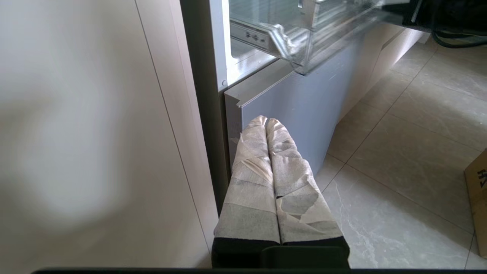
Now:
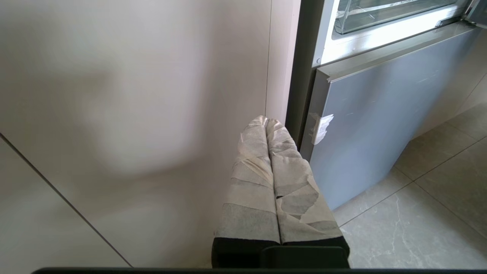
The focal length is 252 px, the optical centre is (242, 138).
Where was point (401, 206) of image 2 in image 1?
[340, 190]
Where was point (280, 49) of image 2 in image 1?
[174, 81]
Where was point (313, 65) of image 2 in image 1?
[219, 89]
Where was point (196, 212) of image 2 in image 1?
out of view
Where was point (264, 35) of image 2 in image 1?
[147, 71]
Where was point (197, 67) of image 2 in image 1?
[59, 131]
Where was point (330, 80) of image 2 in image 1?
[240, 104]
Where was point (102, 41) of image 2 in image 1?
out of view
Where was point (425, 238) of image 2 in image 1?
[366, 215]
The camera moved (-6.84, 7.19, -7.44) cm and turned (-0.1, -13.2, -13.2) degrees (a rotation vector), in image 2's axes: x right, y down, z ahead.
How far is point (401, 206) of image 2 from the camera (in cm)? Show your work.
Match in image 1: (340, 190)
Lens distortion: small
With the camera's turn undone = (340, 190) rotated by (0.1, 13.2, 13.2) degrees = (397, 227)
Parallax in y = 227 - 206 = 21 px
Pixels from centre = 227 - 138 = 89 px
Depth = (focal length * move down - pixels from centre * move ahead) / parallax = (252 * 7.19 - 89 * (-7.44)) / 21 = (1811.88 - (-662.16)) / 21 = 2474.04 / 21 = 117.8 cm
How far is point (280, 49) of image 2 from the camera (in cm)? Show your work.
Match in image 1: (174, 81)
Lens distortion: small
With the camera's turn undone = (174, 81) rotated by (0.1, 13.2, 13.2) degrees = (247, 75)
Parallax in x = 247 - 280 = -33 px
Pixels from centre = 247 - 242 = 5 px
Depth = (focal length * move right - pixels from centre * move ahead) / parallax = (252 * (-6.84) - 5 * (-7.44)) / (-33) = (-1723.68 - (-37.2)) / (-33) = -1686.48 / (-33) = 51.1 cm
